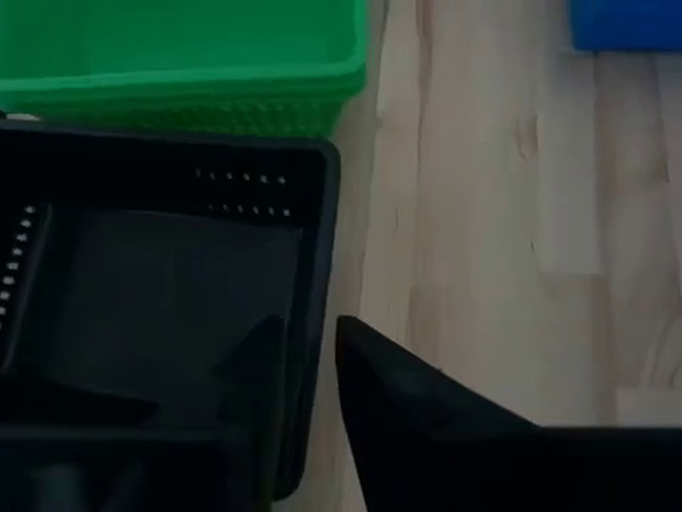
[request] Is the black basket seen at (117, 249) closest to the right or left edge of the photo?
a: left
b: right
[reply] a
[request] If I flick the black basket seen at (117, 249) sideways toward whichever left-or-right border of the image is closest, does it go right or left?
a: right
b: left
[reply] b
